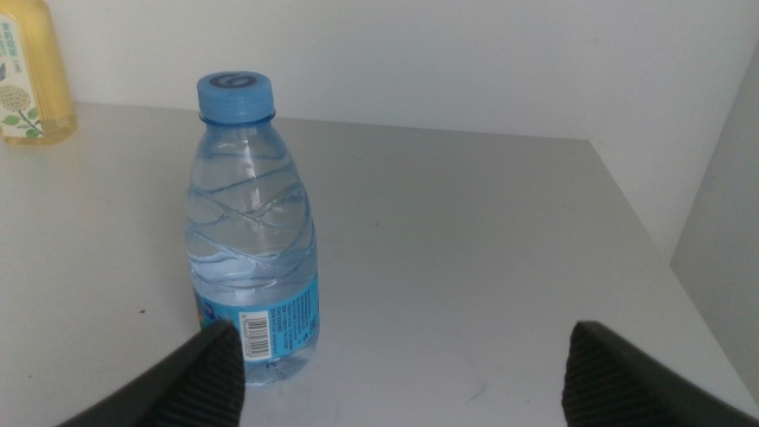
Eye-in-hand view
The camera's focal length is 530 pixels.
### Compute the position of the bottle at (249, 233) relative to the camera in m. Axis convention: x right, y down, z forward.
(-0.055, 0.008, 0.243)

